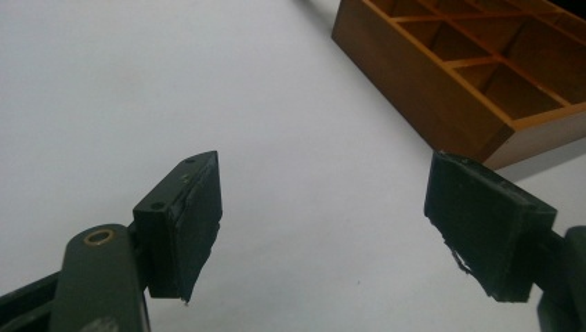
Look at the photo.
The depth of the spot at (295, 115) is 0.227 m.
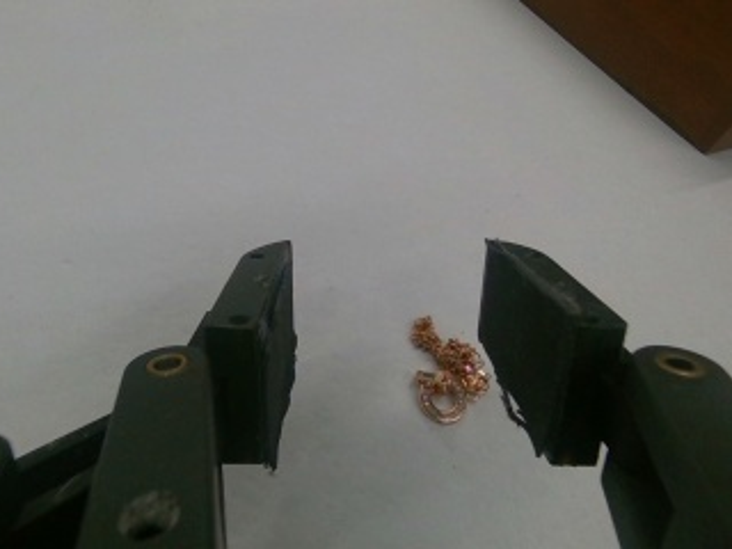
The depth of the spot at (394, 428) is 0.121 m.
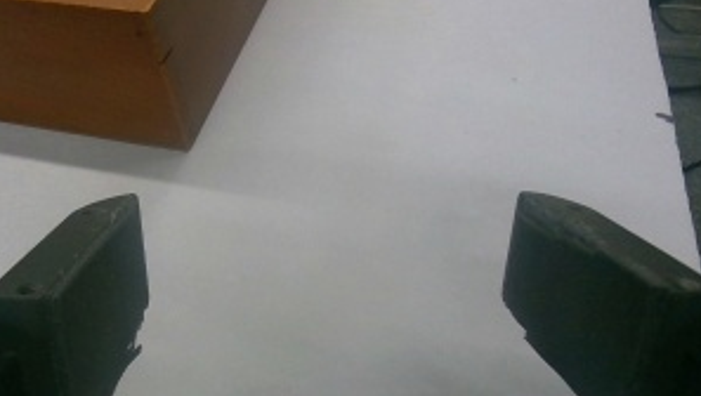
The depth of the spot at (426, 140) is 0.172 m.
